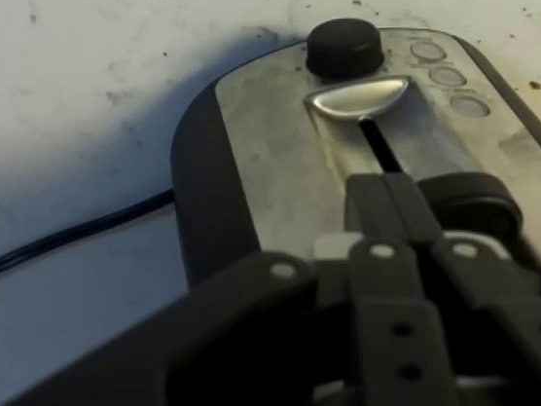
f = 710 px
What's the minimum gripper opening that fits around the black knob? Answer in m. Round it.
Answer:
0.03 metres
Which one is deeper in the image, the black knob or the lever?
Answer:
the black knob
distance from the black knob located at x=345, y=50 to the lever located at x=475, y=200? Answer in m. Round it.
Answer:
0.08 metres
